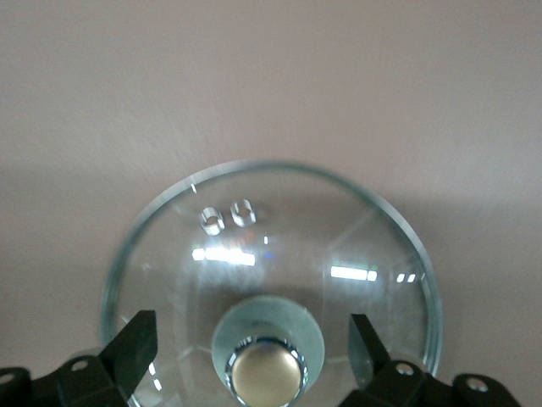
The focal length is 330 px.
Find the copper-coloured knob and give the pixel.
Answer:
[267,371]

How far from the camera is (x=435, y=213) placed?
9.01 inches

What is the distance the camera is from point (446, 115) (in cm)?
22.2

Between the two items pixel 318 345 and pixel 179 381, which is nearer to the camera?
pixel 318 345

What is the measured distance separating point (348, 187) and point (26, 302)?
24.5 centimetres

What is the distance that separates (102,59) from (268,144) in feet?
0.410

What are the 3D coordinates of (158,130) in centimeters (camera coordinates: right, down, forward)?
(-7.8, -5.3, 22.4)

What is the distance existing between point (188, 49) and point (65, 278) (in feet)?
0.599

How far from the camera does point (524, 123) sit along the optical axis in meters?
0.223

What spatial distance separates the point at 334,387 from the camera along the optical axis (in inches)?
9.50

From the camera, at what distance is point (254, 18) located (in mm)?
217

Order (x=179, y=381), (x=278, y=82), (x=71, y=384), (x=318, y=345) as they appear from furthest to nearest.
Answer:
(x=179, y=381) → (x=278, y=82) → (x=318, y=345) → (x=71, y=384)

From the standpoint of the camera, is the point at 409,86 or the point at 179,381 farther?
the point at 179,381

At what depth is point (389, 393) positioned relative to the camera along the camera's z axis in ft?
0.298

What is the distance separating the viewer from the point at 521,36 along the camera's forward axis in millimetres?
218

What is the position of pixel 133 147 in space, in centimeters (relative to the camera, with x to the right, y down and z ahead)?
(-9.6, -4.1, 22.5)

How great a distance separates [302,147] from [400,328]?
0.486ft

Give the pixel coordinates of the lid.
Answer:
[271, 246]

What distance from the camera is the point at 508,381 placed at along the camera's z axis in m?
0.240
